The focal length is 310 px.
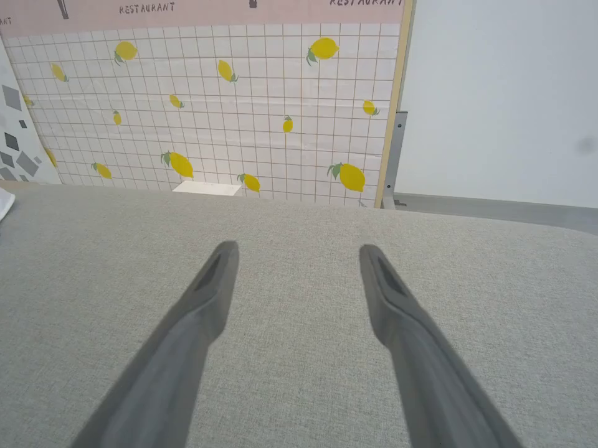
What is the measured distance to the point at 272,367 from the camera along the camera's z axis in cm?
24.5

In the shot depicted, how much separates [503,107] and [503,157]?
162 mm

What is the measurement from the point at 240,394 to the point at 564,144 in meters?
1.211

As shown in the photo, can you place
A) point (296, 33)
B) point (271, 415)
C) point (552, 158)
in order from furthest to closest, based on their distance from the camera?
point (552, 158), point (296, 33), point (271, 415)

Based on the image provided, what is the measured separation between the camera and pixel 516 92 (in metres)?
0.916

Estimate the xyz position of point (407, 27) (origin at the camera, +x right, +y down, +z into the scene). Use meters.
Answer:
(0.263, -0.477, 0.742)

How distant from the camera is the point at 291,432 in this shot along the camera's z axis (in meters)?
0.208

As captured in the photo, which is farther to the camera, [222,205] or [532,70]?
[532,70]

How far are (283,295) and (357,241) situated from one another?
133 mm

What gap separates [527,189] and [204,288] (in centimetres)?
127.8

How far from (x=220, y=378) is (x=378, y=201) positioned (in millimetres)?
828

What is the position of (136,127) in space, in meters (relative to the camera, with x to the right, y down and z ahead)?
(-0.549, -0.327, 1.011)

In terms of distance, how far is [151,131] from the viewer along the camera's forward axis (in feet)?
3.308

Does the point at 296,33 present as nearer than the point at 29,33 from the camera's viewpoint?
Yes

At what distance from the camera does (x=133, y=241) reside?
1.264 feet

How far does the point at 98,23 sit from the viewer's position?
0.850 meters

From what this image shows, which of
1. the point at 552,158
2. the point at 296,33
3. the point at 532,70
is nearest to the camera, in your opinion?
the point at 296,33

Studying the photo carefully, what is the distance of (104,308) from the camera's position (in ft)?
0.957

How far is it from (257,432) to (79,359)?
0.164 metres

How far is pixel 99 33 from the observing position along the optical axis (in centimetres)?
86.6

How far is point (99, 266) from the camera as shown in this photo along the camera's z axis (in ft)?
1.121

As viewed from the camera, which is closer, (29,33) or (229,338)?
(229,338)

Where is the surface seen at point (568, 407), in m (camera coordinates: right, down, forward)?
(0.199, 0.136, 0.223)
